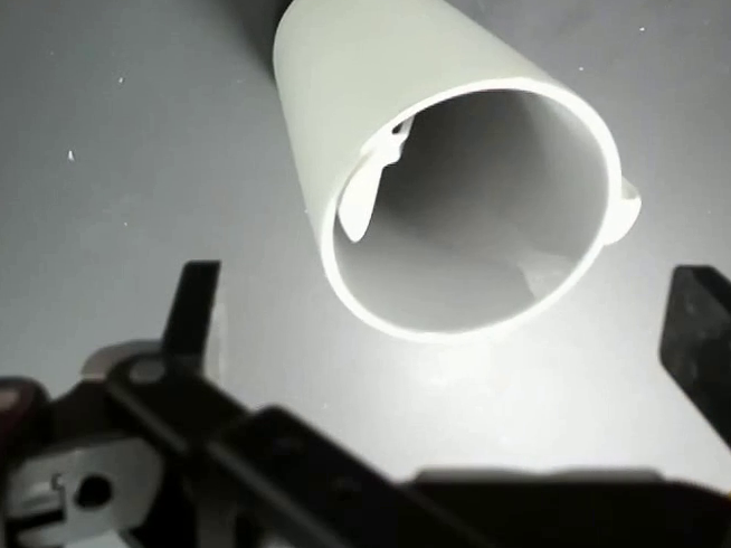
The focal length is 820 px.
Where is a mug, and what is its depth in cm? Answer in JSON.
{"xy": [472, 197], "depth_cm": 28.3}
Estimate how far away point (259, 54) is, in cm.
32.1
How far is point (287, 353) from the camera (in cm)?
40.6
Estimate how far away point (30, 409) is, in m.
0.105
